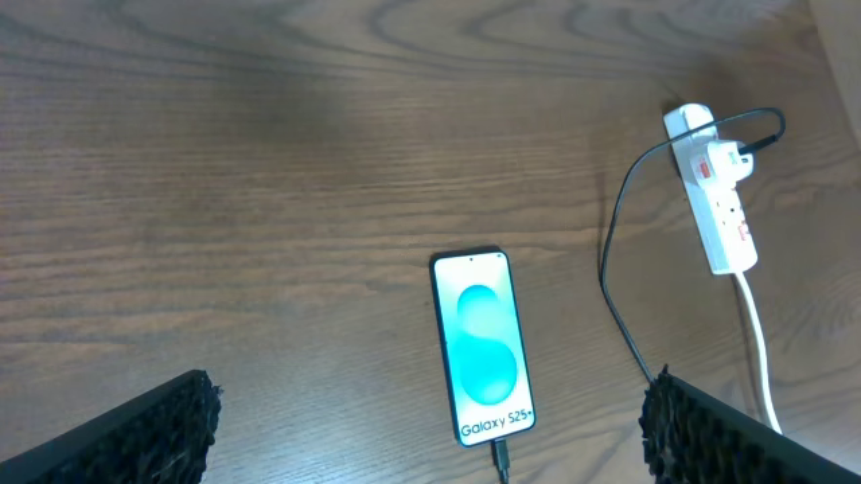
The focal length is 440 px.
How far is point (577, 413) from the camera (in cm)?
40.7
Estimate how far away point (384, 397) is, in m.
0.343
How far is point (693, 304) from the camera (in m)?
0.493
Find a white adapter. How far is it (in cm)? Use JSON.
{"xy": [713, 166], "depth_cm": 47.4}
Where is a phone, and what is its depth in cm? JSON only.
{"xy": [471, 273], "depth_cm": 38.3}
